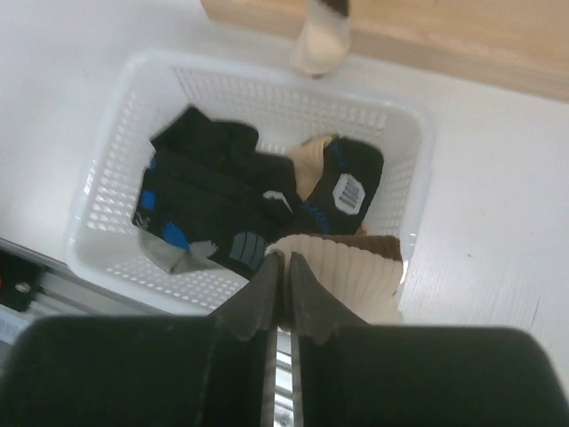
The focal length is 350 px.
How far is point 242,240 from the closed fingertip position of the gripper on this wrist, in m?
0.250

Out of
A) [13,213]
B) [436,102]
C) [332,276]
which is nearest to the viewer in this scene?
[332,276]

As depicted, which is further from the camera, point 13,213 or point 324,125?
point 13,213

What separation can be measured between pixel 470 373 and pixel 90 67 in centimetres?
62.4

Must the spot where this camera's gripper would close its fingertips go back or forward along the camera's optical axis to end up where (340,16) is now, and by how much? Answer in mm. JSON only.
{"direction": "forward", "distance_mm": 89}

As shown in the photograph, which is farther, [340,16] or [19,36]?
[19,36]

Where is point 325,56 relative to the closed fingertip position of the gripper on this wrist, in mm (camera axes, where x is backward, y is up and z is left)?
(-119, 137, -31)

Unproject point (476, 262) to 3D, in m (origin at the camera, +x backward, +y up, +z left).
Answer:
(-0.415, -0.061, -0.227)

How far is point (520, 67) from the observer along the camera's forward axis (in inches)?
15.72

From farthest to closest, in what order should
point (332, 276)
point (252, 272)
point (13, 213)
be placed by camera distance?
point (13, 213) > point (252, 272) > point (332, 276)

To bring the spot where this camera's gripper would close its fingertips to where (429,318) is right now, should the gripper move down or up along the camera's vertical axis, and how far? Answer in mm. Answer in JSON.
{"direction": "down", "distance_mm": 112}

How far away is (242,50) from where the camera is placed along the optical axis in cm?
48.8

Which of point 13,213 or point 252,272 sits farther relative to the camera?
point 13,213

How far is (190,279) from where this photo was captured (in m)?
0.406

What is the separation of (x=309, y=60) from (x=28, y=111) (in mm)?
482

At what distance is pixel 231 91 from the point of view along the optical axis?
400mm

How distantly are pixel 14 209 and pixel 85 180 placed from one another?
0.224m

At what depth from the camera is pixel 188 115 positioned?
443mm

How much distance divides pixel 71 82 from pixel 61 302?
1.062 ft

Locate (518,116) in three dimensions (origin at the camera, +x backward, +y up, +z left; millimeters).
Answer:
(-435, 120, -289)

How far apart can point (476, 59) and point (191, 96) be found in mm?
342

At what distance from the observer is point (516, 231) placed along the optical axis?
41.2 centimetres

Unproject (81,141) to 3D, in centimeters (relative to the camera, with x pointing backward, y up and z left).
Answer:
(-50.4, 10.2, 30.2)

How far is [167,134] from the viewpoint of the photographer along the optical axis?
43.7 centimetres

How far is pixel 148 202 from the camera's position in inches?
16.37

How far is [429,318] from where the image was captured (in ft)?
1.375

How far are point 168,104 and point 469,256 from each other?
1.366 feet
